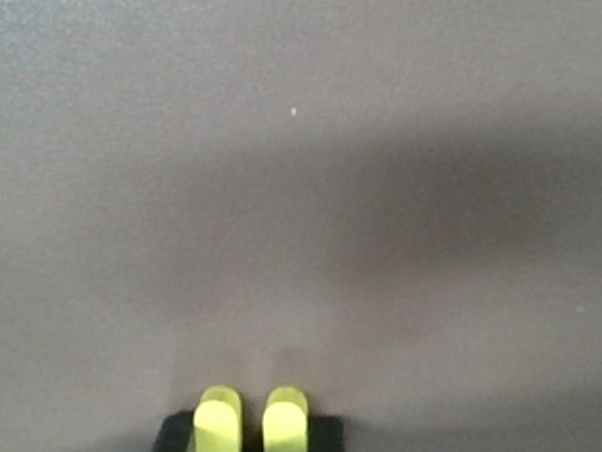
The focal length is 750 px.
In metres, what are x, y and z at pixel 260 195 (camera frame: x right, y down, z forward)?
(-0.008, -0.006, 0.147)

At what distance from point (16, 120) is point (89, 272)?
34 mm

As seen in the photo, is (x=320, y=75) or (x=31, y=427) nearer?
(x=320, y=75)

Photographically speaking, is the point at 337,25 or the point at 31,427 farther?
the point at 31,427

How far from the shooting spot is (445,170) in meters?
0.144

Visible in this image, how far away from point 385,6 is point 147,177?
0.057m

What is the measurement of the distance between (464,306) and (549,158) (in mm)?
33

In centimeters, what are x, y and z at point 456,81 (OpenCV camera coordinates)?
(2.9, -2.7, 14.0)

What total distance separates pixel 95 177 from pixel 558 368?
0.101 metres

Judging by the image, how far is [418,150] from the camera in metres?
0.143

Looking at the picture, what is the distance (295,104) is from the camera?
143 millimetres

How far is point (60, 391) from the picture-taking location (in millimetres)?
159

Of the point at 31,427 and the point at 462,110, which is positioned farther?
the point at 31,427

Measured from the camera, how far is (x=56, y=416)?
161 millimetres

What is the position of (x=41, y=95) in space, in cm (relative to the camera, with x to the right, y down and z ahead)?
(-5.1, -2.6, 14.5)

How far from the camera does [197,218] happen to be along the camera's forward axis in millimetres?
149

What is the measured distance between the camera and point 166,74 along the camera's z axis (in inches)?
5.62

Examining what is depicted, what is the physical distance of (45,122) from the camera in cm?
14.7

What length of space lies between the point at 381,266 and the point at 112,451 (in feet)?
0.232

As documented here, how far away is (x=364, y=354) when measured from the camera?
6.03 inches
